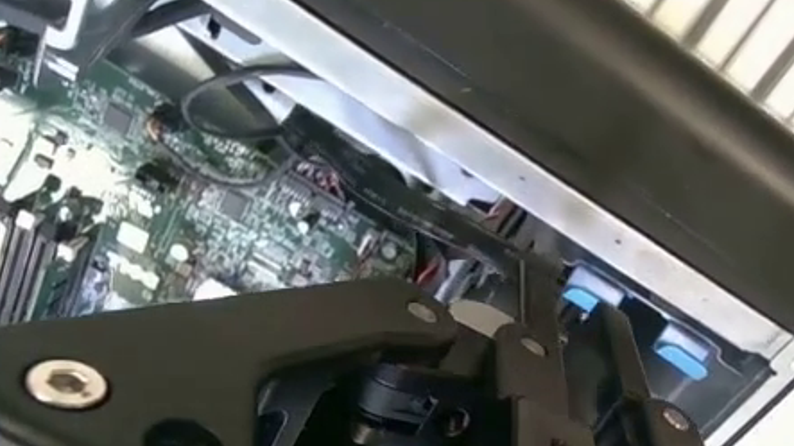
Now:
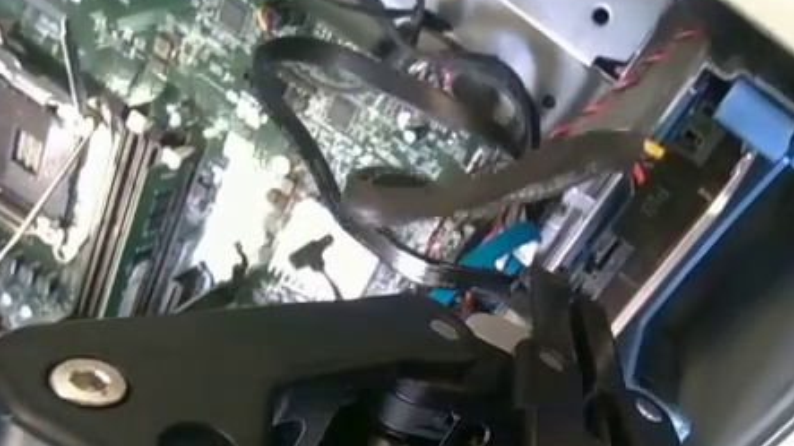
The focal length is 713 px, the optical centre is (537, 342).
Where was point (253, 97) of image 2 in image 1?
[144, 190]
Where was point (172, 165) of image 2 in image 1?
[68, 258]
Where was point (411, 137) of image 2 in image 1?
[303, 226]
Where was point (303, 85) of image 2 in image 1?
[195, 181]
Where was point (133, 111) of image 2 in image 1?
[21, 210]
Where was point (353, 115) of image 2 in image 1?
[247, 205]
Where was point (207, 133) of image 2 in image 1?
[96, 219]
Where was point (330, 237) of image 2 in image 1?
hidden
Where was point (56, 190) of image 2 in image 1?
out of view
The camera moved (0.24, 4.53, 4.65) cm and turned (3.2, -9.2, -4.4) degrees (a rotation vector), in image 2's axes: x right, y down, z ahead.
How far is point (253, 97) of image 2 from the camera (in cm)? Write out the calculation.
In image 1: (144, 190)
Lens distortion: small
Without the rotation = (144, 190) rotated by (-3.2, 9.2, 4.4) degrees = (295, 217)
Parallax in y = 217 − 97 = 120 px
Pixels from centre = 217 − 342 = -125 px
Depth = (focal length × move down − pixels from centre × move ahead) ÷ parallax = (713 × 4.53 − (-125) × 4.65) ÷ 120 = (3229.89 − (-581.25)) ÷ 120 = 3811.14 ÷ 120 = 31.8 cm
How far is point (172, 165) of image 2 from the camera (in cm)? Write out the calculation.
In image 1: (68, 258)
Lens distortion: small
Without the rotation = (68, 258) rotated by (-3.2, 9.2, 4.4) degrees = (225, 275)
Parallax in y = 275 − 165 = 110 px
Pixels from centre = 275 − 342 = -67 px
Depth = (focal length × move down − pixels from centre × move ahead) ÷ parallax = (713 × 4.53 − (-67) × 4.65) ÷ 110 = (3229.89 − (-311.55)) ÷ 110 = 3541.44 ÷ 110 = 32.2 cm
